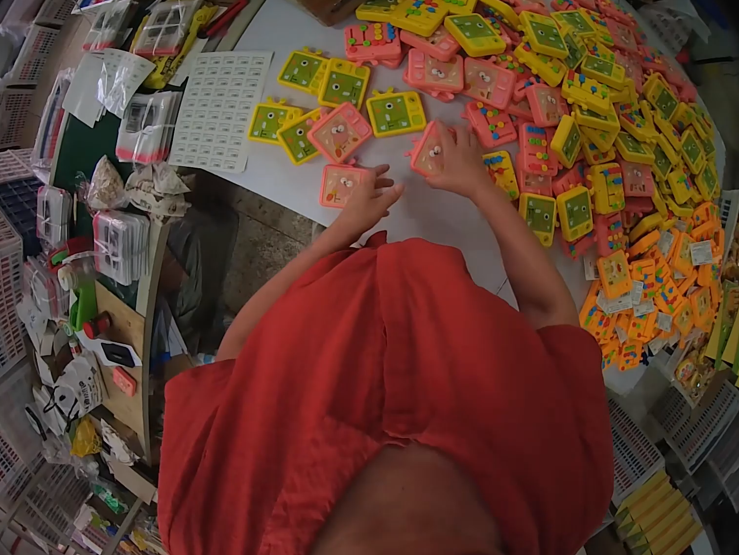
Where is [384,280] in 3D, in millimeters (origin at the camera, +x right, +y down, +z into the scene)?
(14, 3, 279)

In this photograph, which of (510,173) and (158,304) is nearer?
(510,173)

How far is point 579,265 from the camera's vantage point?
0.60 m

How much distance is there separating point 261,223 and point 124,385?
0.92 metres

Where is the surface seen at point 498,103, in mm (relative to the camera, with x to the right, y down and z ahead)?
(246, -327, 459)

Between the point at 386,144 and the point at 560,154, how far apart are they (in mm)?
346

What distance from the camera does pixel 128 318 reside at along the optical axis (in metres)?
0.70

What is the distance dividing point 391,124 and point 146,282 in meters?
0.74

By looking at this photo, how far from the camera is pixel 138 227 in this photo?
56.9cm

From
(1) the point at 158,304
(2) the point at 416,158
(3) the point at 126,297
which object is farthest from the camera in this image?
(1) the point at 158,304

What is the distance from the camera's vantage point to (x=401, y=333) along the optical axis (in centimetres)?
23.8

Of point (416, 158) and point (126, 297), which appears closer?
point (416, 158)

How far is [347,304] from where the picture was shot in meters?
0.25

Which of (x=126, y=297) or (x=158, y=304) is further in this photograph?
(x=158, y=304)

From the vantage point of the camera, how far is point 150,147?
51.0 centimetres

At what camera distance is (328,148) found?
50.2 centimetres

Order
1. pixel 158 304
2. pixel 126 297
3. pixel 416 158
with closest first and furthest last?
pixel 416 158, pixel 126 297, pixel 158 304

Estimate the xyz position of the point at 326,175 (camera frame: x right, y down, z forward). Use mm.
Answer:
(-82, -197, 555)

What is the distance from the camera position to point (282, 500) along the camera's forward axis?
139 mm

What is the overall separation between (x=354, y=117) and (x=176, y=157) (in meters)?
0.43

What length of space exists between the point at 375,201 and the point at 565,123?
1.299ft

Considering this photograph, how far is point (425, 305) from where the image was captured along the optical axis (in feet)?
0.85

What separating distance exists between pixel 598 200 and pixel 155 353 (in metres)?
1.50
